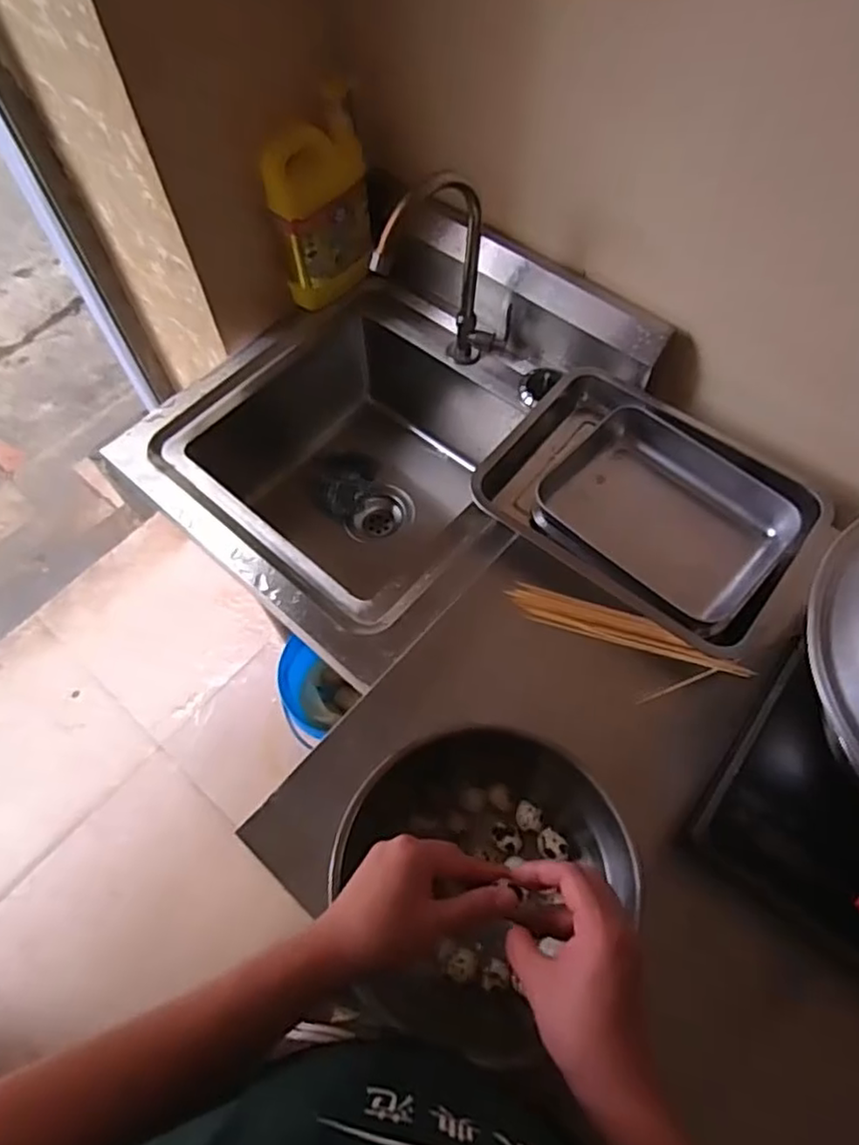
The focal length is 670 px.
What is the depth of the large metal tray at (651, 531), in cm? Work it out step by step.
Edge pixels: (511, 432), (804, 604)
True size ≈ 40.5 cm
Size in pixels = √((804 − 511)² + (604 − 432)²) = 340 px
Depth = focal length × true size / size in pixels = 670 × 40.5 / 340 = 79.8 cm
